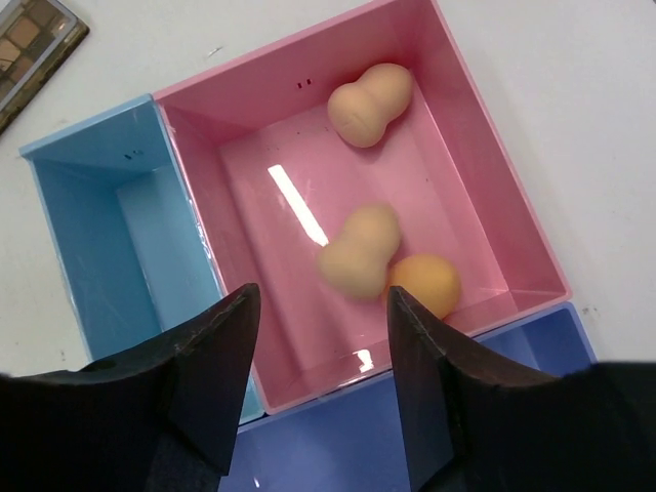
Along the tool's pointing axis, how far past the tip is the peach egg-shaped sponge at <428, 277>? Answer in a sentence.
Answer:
The approach depth from the fingertips to the peach egg-shaped sponge at <428, 277> is about 1.6 inches.
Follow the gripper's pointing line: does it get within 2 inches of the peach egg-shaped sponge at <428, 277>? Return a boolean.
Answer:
false
